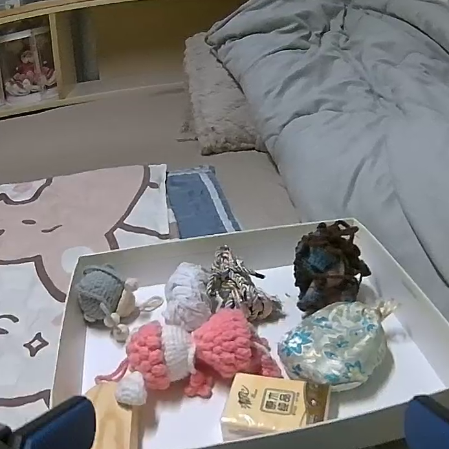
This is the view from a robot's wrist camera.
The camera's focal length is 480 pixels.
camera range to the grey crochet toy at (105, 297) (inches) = 17.5
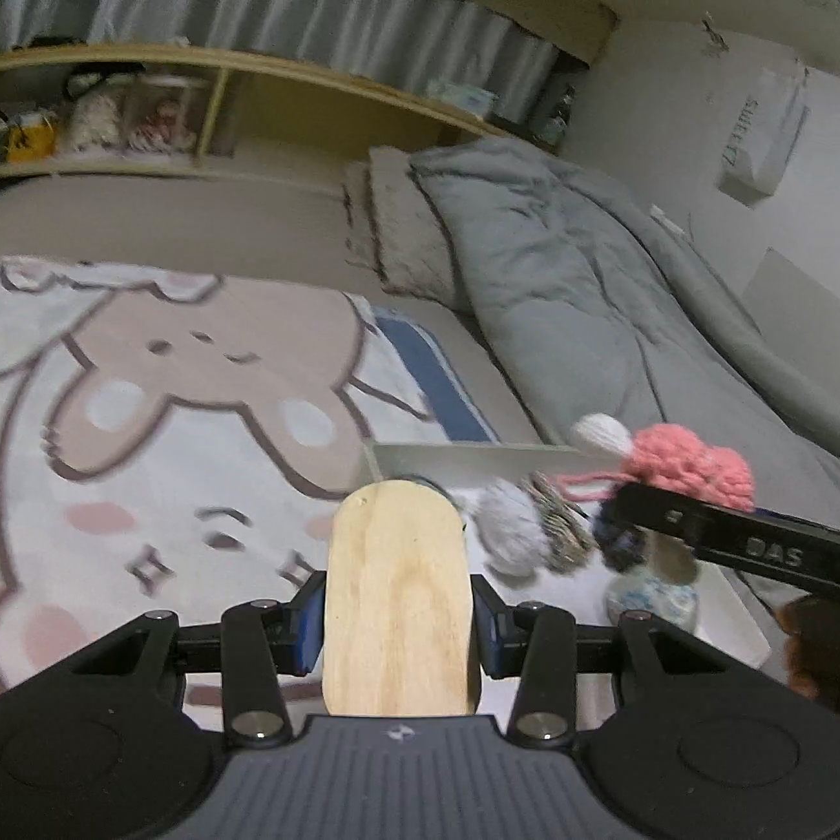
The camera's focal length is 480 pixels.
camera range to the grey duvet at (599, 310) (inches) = 25.5
